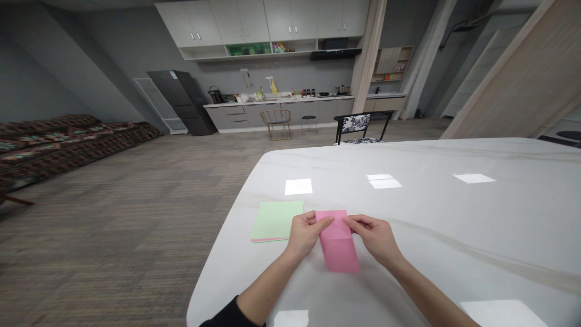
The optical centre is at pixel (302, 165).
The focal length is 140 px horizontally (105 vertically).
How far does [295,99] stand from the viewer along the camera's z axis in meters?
3.378

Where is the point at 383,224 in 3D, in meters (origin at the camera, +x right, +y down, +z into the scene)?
(0.161, 0.156, 0.285)

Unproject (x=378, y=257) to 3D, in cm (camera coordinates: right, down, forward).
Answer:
(13.8, 21.9, 25.7)

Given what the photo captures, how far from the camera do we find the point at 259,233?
39.9 centimetres

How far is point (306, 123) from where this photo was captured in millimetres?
3317

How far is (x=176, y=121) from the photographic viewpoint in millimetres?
3682

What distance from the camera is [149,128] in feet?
12.517

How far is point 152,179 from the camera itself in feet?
6.643

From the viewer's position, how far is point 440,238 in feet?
1.189

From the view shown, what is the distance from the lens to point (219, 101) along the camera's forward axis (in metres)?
3.511

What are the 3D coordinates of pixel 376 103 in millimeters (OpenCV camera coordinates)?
(1842, -2037, 3549)

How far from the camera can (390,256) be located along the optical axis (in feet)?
0.823
